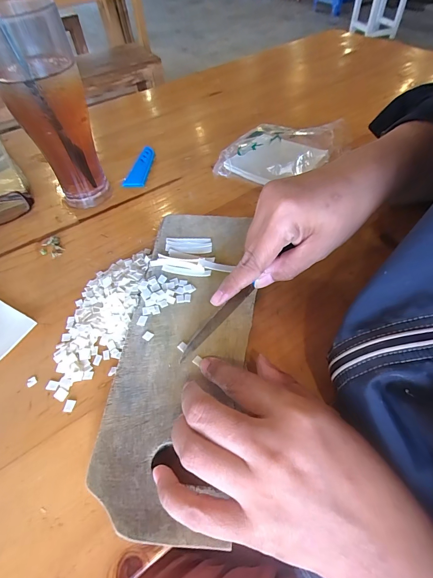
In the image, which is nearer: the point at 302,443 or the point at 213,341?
the point at 302,443

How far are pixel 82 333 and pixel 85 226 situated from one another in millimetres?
143

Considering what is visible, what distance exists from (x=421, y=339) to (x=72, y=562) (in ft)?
0.770

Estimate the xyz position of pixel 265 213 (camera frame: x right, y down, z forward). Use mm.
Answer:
(35, -55, 225)

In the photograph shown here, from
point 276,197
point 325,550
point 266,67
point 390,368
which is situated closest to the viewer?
point 325,550

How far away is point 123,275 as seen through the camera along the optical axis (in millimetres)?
286

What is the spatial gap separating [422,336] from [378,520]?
0.095m

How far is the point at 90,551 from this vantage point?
178 mm

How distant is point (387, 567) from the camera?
0.452 ft

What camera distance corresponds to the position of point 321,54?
62.8 cm

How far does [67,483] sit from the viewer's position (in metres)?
0.199

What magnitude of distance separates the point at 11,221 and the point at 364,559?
1.362 ft

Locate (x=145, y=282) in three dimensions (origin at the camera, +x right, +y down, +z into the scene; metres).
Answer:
(-0.063, -0.006, 0.273)

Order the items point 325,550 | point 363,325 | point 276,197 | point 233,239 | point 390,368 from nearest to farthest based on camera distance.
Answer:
point 325,550
point 390,368
point 363,325
point 276,197
point 233,239

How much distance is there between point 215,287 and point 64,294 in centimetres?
14.4

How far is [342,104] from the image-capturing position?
51.3 cm

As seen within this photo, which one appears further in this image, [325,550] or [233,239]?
[233,239]

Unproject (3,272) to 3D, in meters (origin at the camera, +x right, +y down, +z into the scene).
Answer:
(-0.212, -0.016, 0.305)

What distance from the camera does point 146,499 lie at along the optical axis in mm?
180

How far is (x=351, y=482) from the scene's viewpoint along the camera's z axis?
14.8 centimetres

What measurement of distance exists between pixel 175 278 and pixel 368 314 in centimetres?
15.8

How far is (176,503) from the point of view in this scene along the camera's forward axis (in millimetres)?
154

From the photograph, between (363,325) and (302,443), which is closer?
(302,443)
